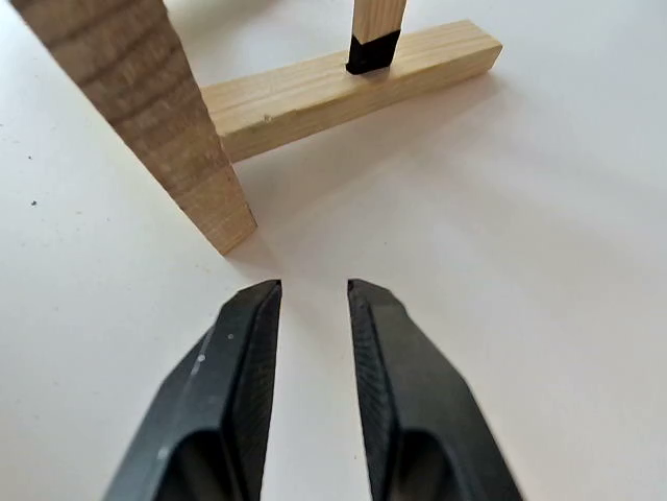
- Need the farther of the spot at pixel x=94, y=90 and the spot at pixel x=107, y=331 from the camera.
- The spot at pixel x=107, y=331, I'd say.
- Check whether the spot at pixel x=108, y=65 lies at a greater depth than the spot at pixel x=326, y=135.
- nope
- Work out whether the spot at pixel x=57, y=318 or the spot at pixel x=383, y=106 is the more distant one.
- The spot at pixel x=383, y=106 is more distant.
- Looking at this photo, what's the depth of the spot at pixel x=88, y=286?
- The depth is 146 millimetres.
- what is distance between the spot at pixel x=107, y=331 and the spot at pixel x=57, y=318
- Around 24 millimetres, point to point.
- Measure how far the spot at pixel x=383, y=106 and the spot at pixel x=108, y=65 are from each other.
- 158 millimetres or so.
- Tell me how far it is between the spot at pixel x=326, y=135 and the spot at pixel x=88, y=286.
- It comes to 146 millimetres.
